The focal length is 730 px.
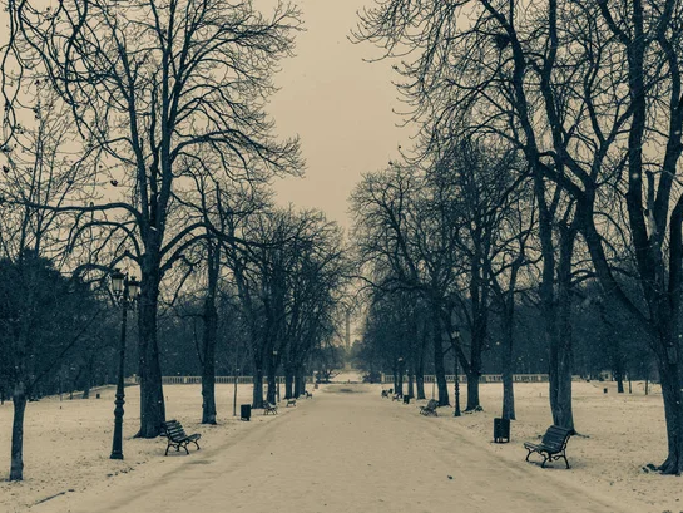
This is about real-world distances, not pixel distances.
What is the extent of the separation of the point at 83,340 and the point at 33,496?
5716 centimetres

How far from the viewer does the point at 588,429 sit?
93.6 ft

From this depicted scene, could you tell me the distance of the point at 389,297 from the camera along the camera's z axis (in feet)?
160

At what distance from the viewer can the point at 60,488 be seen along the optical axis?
14.2 m

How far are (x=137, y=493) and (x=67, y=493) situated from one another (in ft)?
4.35

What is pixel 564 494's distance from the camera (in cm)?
1326

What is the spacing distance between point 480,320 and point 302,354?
107 ft

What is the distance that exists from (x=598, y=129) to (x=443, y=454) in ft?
31.2

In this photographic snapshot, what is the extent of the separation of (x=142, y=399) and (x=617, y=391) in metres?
60.0

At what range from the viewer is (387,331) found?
67138 mm

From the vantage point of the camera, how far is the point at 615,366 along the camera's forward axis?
70971 mm

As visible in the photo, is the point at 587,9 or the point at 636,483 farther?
the point at 636,483

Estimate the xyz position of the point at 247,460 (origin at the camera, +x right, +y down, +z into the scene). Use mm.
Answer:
(-2414, 5249, 18783)

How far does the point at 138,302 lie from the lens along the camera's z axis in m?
24.3

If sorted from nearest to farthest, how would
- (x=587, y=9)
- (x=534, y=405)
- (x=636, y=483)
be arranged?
(x=587, y=9)
(x=636, y=483)
(x=534, y=405)

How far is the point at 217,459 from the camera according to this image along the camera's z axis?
19122 mm

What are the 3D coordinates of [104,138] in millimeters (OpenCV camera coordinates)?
(-2520, -1254, 7799)

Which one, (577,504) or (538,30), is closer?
(577,504)

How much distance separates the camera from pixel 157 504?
1228 cm

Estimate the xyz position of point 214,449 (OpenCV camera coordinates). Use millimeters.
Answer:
(-3779, 5765, 21848)

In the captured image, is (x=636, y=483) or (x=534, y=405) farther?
(x=534, y=405)

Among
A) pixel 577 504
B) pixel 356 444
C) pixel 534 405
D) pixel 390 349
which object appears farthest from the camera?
pixel 390 349

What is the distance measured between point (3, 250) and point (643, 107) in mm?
14833
